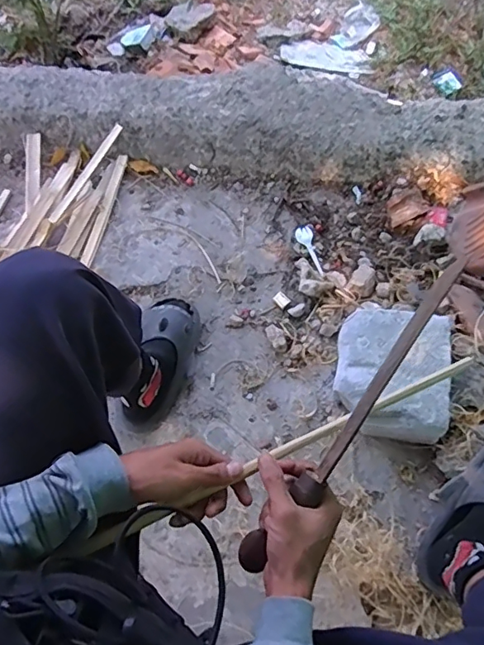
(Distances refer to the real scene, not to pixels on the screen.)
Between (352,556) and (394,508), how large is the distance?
0.530ft

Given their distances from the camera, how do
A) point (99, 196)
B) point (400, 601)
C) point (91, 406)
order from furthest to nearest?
point (99, 196) → point (400, 601) → point (91, 406)

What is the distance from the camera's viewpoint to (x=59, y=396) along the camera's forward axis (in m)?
0.494

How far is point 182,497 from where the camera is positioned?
0.518 metres

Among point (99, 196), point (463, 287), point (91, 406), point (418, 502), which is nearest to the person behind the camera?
point (91, 406)

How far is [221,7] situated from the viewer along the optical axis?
2148 mm

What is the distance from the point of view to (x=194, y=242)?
1.159 metres

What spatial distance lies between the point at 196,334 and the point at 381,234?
472 millimetres

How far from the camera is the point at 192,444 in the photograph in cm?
52.5

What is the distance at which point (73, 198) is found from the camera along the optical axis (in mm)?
1140

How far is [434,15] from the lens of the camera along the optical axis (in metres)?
2.023

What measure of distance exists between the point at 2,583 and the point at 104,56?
6.968 feet

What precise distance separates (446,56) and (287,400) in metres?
1.621

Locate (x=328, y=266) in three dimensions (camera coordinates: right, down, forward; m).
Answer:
(0.190, -0.123, 1.112)

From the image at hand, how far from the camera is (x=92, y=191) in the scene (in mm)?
1186

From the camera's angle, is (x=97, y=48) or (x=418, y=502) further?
(x=97, y=48)

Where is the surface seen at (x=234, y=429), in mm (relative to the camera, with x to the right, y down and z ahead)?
(-15, 208, 975)

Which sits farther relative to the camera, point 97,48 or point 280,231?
point 97,48

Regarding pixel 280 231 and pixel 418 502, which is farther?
pixel 280 231

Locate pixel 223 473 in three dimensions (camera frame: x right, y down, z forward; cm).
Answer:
(-1.9, 15.6, 51.8)

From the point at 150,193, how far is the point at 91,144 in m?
0.197

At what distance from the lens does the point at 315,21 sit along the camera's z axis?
2.201 meters

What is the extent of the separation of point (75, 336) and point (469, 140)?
41.47 inches
